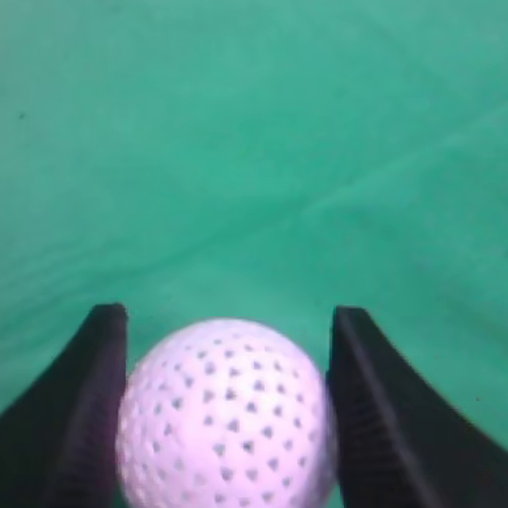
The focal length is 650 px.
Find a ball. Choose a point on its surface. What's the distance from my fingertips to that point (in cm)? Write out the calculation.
Where the fingertips would meet: at (234, 359), depth: about 12.0 cm
Ball: at (225, 425), depth: about 9.8 cm
Ahead = object depth - fingertip depth = 9.8 - 12.0 = -2.2 cm
Right of the fingertips: about -0.2 cm
Down from the fingertips: about 0.4 cm
Distance = sqrt(ahead^2 + right^2 + down^2) = sqrt((-2.2)^2 + (-0.2)^2 + 0.4^2) = 2.2 cm
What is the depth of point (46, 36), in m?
0.194
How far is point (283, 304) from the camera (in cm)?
19.9
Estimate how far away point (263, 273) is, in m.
0.198
